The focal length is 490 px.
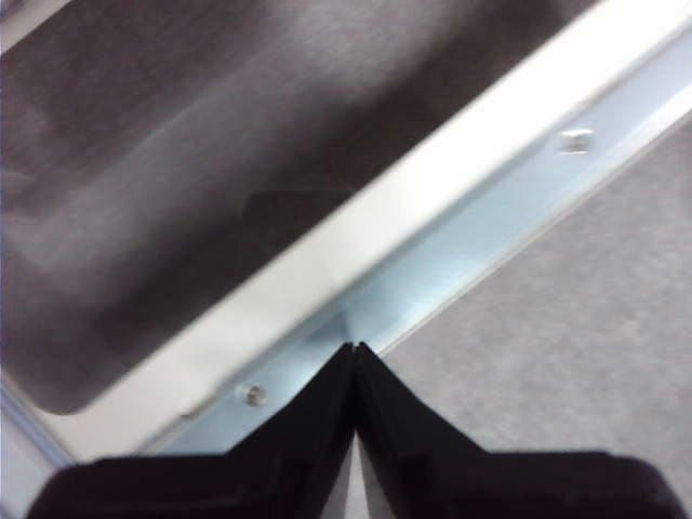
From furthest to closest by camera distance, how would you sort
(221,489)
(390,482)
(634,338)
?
(634,338) > (390,482) > (221,489)

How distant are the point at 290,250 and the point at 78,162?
0.093m

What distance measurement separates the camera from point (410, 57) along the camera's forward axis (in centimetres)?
18.7

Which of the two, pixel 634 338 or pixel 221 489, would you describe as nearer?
pixel 221 489

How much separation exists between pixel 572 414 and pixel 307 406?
0.173m

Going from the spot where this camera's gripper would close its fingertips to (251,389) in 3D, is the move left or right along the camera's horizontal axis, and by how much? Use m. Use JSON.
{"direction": "left", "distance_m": 0.033}

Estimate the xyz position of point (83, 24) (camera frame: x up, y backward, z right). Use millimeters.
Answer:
(84, -174, -96)

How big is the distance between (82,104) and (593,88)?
17.4 centimetres

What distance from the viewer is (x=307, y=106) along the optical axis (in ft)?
0.613

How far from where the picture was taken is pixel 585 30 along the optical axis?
15.1 centimetres

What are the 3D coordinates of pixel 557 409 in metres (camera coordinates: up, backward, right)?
(-0.067, -0.222, 0.091)

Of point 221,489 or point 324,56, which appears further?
point 324,56

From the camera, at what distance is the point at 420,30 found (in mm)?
186

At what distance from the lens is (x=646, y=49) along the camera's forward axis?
0.152 meters

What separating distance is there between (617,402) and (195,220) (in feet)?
0.662

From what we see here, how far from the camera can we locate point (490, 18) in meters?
0.188

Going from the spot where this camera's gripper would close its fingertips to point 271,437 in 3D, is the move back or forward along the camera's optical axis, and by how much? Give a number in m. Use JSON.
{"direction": "back", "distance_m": 0.039}

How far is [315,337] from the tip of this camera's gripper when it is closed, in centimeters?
3.4

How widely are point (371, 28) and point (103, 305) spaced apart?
14.7 centimetres

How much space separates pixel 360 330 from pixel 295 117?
3.41 inches

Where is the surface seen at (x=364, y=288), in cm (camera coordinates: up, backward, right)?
(-0.9, -15.4, 0.3)

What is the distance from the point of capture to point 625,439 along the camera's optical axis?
229 mm

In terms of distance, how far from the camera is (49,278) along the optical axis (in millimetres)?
188

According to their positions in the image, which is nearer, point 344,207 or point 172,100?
point 344,207

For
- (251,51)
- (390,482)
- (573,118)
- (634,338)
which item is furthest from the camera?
(634,338)

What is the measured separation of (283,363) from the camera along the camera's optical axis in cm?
15.5

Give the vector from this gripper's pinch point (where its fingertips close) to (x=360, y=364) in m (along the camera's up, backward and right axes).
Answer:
(0.005, 0.008, 0.001)
